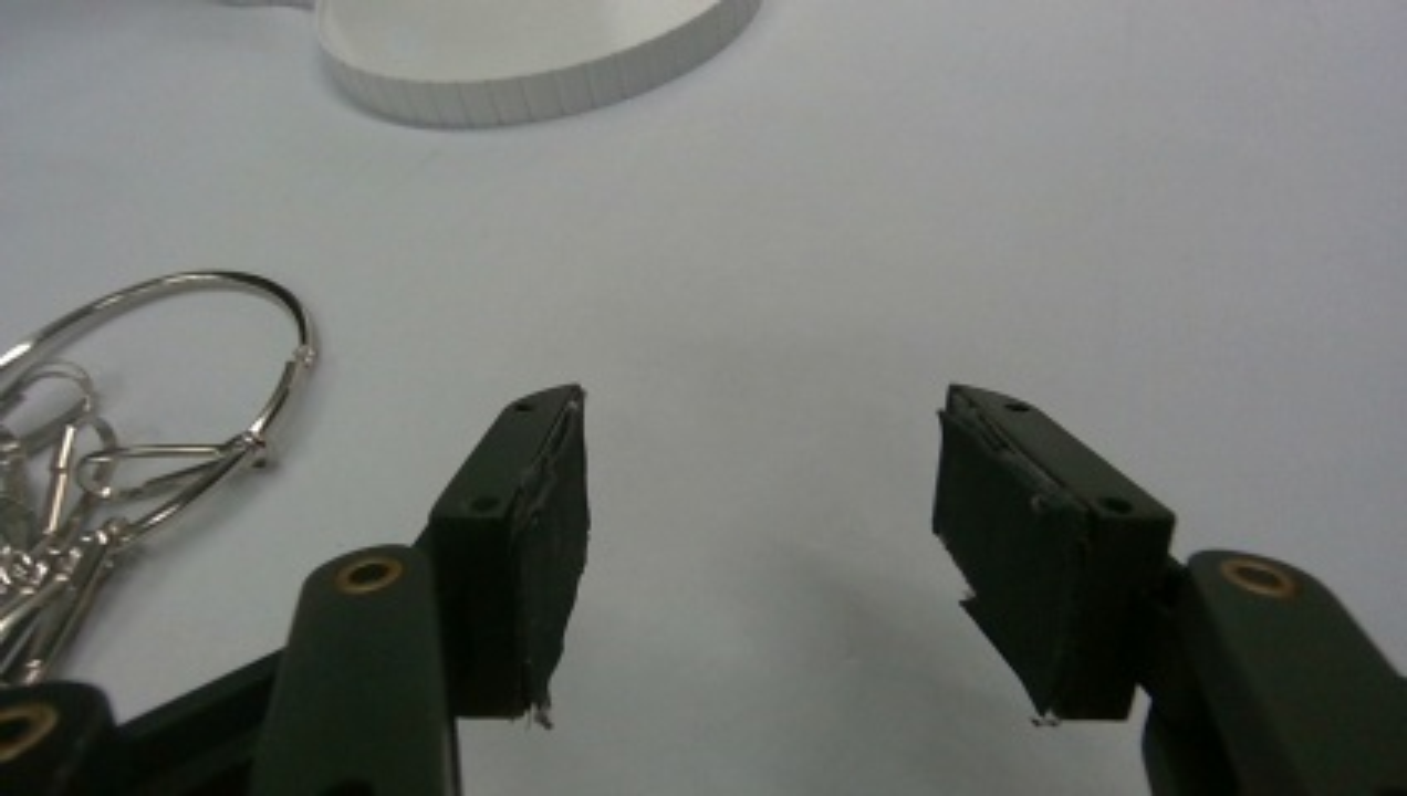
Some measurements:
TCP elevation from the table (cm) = 3
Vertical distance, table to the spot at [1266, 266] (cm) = 0
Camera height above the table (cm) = 13
